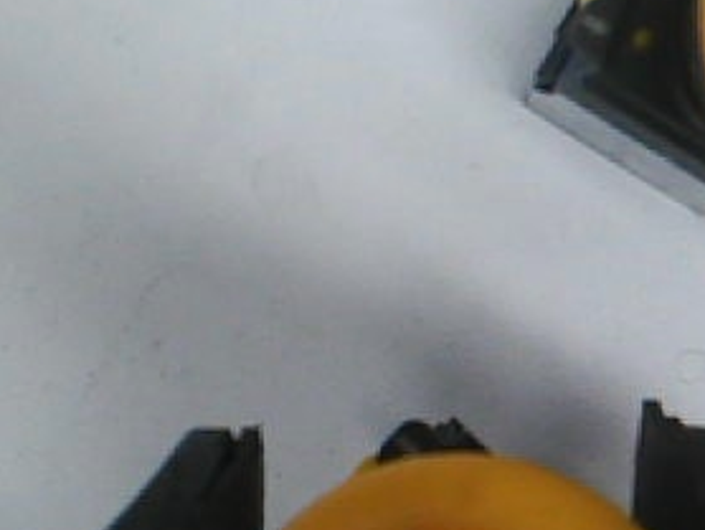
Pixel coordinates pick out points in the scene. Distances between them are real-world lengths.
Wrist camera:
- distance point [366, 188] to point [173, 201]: 2.7 centimeters
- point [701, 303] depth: 18.3 centimeters
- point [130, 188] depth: 17.6 centimeters
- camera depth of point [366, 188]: 17.8 centimeters
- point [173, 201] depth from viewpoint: 17.6 centimeters
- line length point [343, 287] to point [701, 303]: 5.3 centimeters
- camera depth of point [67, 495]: 17.9 centimeters
